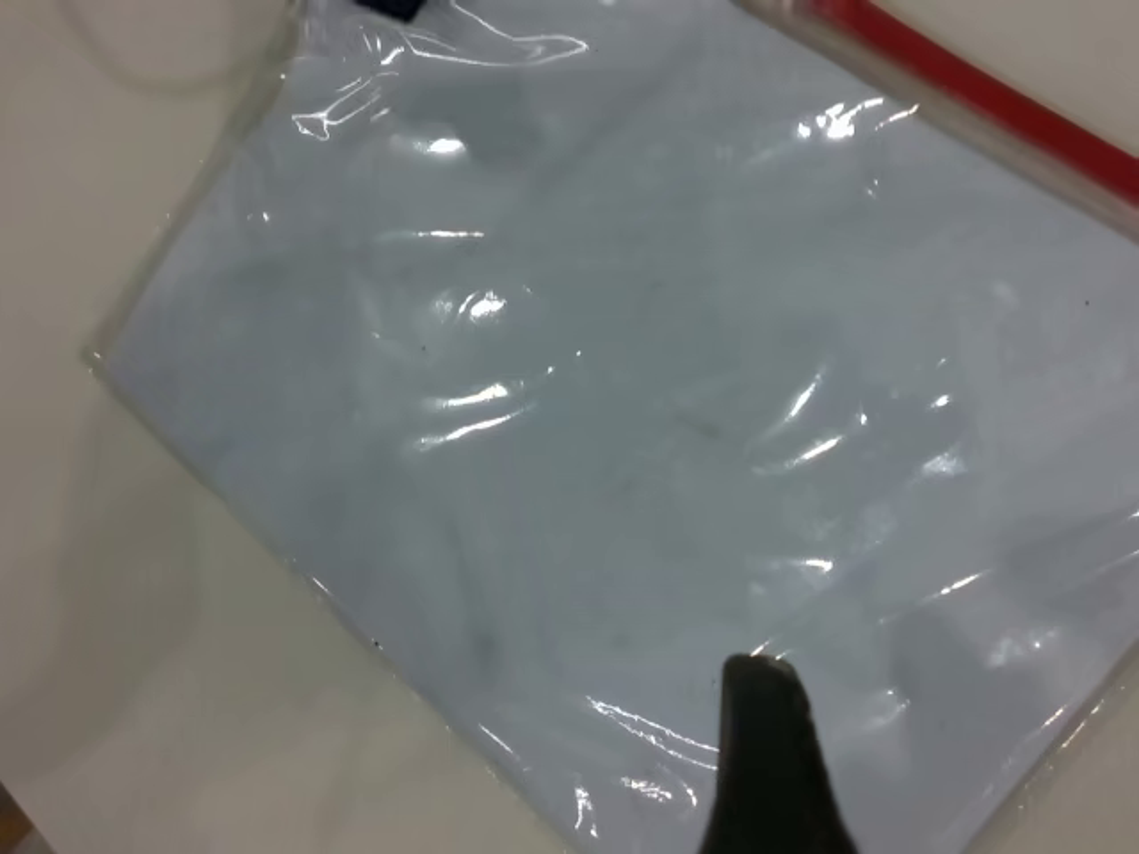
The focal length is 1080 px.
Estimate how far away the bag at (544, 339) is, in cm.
32.5
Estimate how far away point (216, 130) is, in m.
0.373
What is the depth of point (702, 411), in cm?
30.3
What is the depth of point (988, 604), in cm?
27.2
